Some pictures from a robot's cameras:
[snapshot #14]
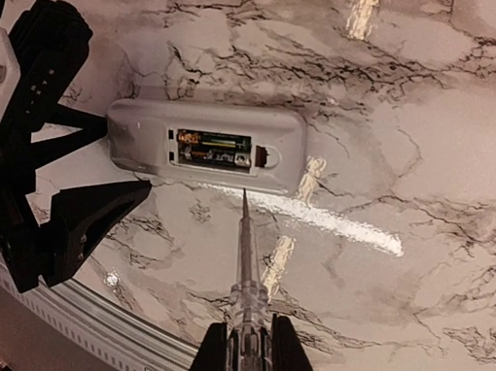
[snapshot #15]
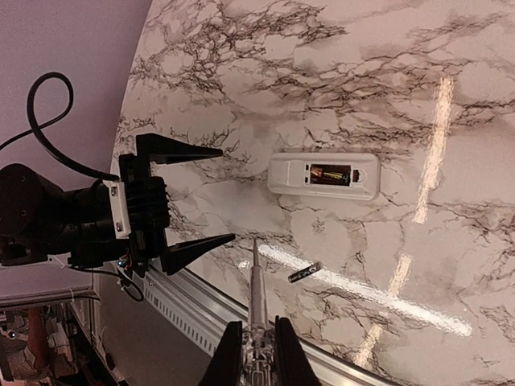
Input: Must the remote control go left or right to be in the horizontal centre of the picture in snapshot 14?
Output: right
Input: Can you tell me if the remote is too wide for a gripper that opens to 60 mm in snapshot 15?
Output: no
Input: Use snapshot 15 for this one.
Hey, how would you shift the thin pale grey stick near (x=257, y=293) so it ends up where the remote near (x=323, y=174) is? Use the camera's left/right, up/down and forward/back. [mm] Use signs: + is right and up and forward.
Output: [74, 60, 177]
